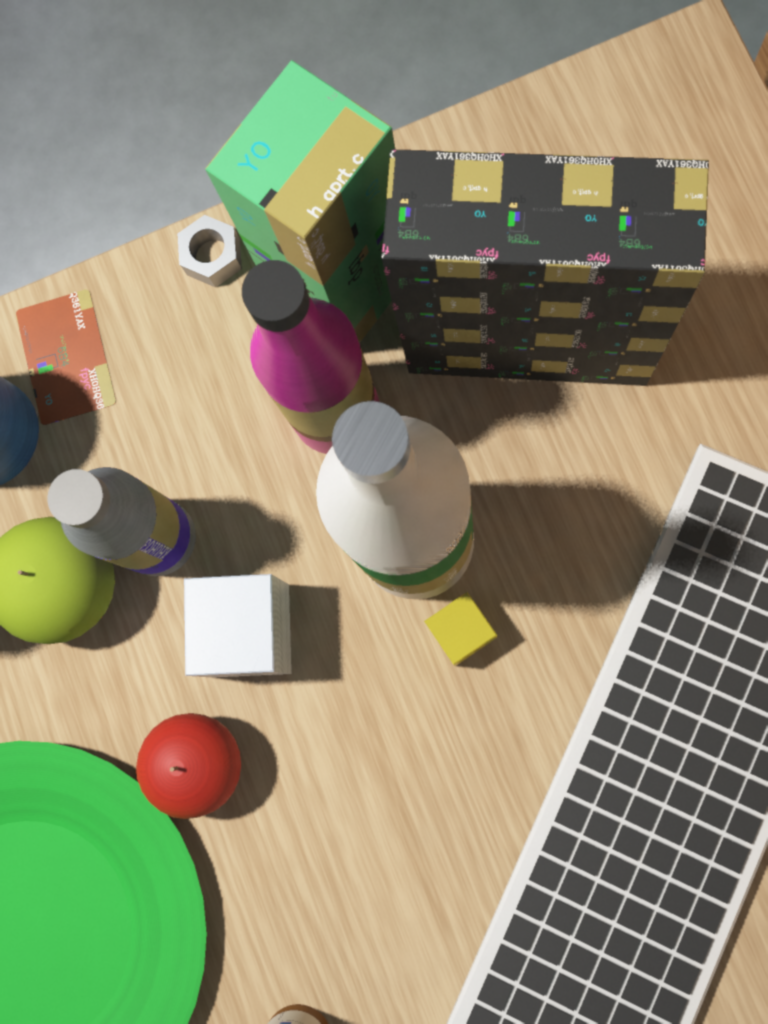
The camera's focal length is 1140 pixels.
[request] how far away is the bottle at (304, 353) from the camera in this shot
No need to be exact. Tell me briefly.
[reply] The depth is 589 mm.
[request] Calculate the distance from the card at (65, 357) to the bottle at (304, 353). No need to be exact. Tell me briefly.
[reply] Straight line: 268 mm.
[request] Could you check which is nearer to the camera, the card at (65, 357) or the block at (237, 626)? Tell me briefly.
[reply] It looks like the block is nearer.
